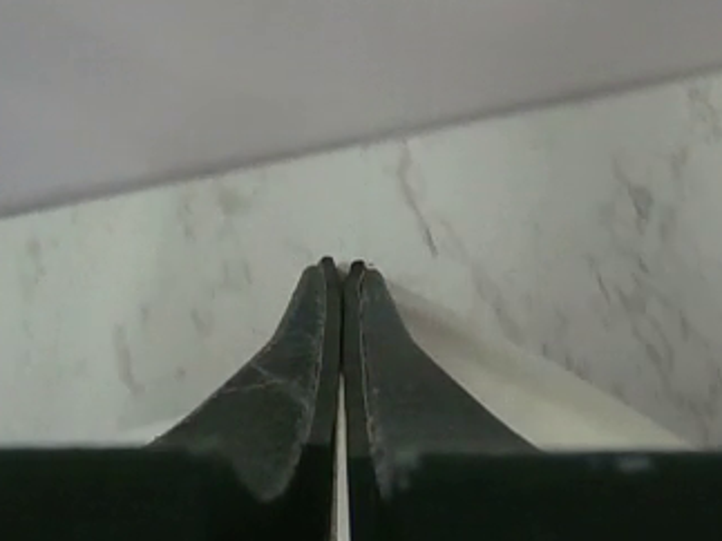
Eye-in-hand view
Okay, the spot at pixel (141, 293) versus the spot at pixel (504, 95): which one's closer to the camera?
spot at pixel (504, 95)
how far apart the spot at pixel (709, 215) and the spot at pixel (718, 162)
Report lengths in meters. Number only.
0.037
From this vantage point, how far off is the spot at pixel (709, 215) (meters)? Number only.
0.542
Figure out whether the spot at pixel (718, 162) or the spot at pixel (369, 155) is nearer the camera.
spot at pixel (718, 162)
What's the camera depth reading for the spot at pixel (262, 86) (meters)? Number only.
0.617
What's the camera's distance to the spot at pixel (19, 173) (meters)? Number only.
0.787
